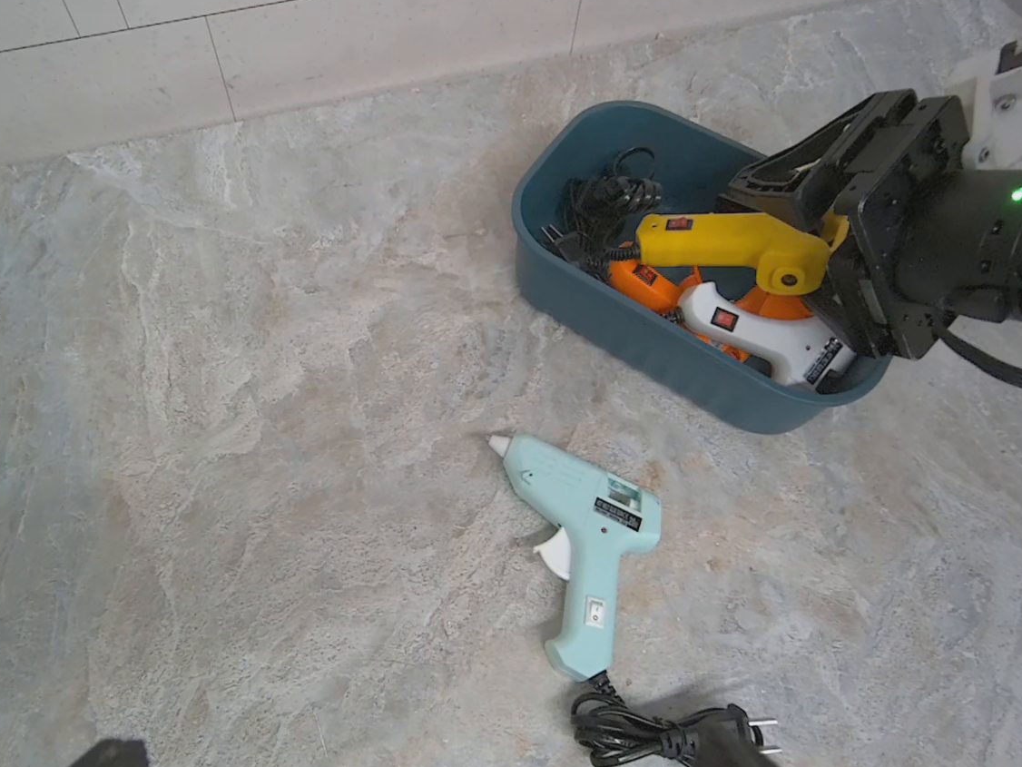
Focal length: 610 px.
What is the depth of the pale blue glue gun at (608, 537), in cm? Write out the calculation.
True size: about 7.0 cm
Edges: (542, 556), (660, 524)
Apparent size = sqrt((660 - 542)^2 + (556 - 524)^2) = 122 px
Distance from the camera = focal length * true size / apparent size = 610 * 7.0 / 122 = 35.0 cm
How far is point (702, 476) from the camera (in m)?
0.39
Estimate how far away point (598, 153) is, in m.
0.48
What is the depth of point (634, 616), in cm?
34.8
